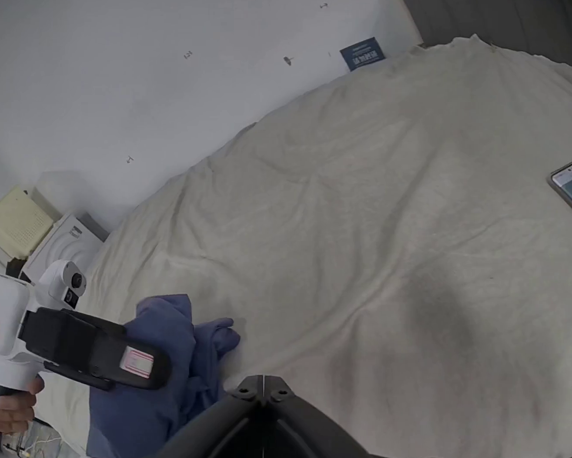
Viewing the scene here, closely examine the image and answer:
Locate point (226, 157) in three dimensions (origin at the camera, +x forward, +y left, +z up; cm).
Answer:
(80.4, 19.5, 24.4)

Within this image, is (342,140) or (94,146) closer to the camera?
(342,140)

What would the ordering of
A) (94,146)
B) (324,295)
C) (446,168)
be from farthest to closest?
(94,146) → (446,168) → (324,295)

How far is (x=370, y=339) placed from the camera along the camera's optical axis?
0.168 meters

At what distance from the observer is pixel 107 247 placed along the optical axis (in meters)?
1.011

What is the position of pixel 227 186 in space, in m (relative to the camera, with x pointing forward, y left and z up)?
(0.566, 0.135, 0.102)

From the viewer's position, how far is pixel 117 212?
1.415 meters

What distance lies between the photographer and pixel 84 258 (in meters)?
1.219

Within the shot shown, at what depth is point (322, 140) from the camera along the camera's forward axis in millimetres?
465

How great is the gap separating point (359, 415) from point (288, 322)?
0.352 feet

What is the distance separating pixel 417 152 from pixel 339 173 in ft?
0.377

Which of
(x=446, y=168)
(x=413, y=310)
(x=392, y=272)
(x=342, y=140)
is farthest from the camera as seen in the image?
(x=342, y=140)

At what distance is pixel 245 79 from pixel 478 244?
1.115 meters

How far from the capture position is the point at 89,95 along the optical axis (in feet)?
3.062

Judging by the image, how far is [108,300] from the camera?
1.659 feet

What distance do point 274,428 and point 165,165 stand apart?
139.8cm

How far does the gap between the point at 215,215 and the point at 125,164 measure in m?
1.130

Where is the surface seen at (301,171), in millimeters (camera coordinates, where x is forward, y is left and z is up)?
(415, -27, 98)

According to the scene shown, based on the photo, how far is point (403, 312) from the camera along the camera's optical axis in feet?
0.560

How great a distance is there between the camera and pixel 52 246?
103.2 centimetres

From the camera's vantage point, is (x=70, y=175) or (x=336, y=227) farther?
(x=70, y=175)

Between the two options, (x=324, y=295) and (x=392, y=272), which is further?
(x=324, y=295)

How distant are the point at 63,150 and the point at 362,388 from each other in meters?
1.846
